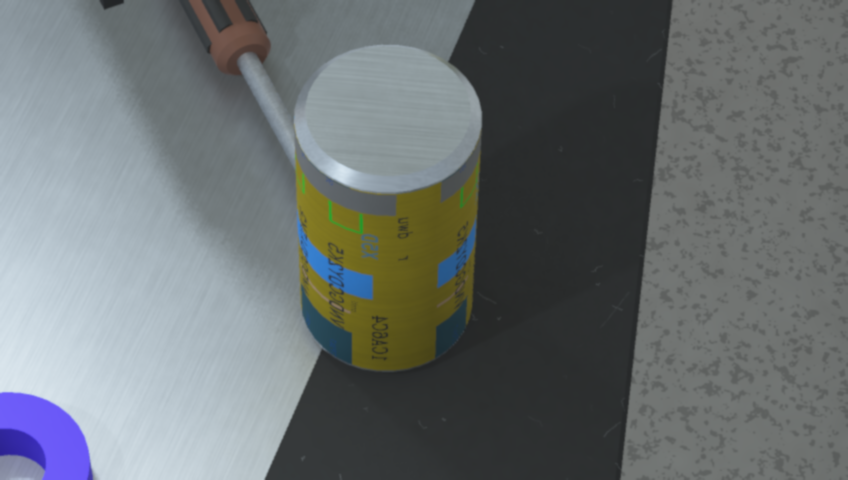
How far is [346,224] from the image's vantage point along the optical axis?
0.955 metres

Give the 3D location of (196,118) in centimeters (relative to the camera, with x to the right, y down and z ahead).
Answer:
(-9.2, -4.9, 110.1)

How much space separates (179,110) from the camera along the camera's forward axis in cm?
110.4

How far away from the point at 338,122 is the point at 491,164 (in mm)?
155

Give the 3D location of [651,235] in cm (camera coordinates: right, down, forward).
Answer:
(17.6, -0.3, 210.4)

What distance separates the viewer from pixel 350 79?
958mm

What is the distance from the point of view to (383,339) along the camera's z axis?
1009 millimetres

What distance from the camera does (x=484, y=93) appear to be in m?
1.112

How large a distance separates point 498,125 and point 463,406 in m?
0.136

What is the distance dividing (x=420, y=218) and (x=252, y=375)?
0.387 ft

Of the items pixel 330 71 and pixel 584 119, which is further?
pixel 584 119

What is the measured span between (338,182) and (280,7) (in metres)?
0.216

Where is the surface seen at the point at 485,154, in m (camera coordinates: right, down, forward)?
(0.025, -0.034, 1.094)

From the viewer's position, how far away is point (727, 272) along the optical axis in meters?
2.084

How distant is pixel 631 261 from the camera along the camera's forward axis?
1.064 meters

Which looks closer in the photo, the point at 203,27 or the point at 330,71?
the point at 330,71

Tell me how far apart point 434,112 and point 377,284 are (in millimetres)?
71

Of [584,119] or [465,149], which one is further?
[584,119]

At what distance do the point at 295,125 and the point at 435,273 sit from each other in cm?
7.9

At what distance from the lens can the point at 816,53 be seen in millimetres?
2213

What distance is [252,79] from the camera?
1093mm
